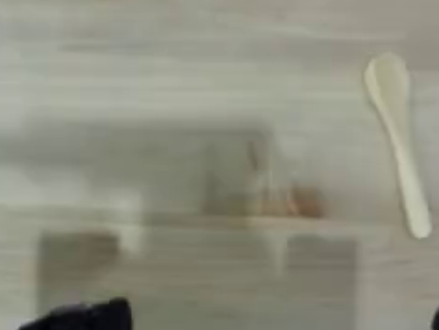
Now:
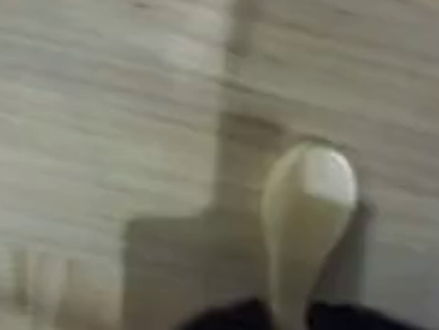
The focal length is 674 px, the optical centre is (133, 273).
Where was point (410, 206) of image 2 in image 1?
[429, 77]
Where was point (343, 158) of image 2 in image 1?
[389, 59]
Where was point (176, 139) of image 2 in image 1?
[312, 70]
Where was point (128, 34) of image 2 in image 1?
[281, 29]
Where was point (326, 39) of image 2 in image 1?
[364, 11]
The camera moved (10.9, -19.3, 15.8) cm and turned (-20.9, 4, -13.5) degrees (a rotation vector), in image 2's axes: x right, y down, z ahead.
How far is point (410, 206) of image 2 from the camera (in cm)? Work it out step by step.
Match in image 1: (429, 77)
Lens distortion: small
Without the rotation = (429, 77) rotated by (20.9, -4, 13.5) degrees = (494, -133)
Disparity in y = -133 - 206 = -339 px
Pixels from centre = -133 - 273 = -406 px
Depth = (focal length * move down - pixels from centre * move ahead) / disparity = (674 * (-19.3) - (-406) * 15.8) / (-339) = (-13008.2 - (-6414.8)) / (-339) = -6593.4 / (-339) = 19.4 cm
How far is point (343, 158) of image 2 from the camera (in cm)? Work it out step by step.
Match in image 1: (389, 59)
Lens distortion: small
Without the rotation = (389, 59) rotated by (20.9, -4, 13.5) degrees = (460, -169)
Disparity in y = -169 - 158 = -327 px
Pixels from centre = -169 - 273 = -442 px
Depth = (focal length * move down - pixels from centre * move ahead) / disparity = (674 * (-19.3) - (-442) * 15.8) / (-327) = (-13008.2 - (-6983.6)) / (-327) = -6024.6 / (-327) = 18.4 cm
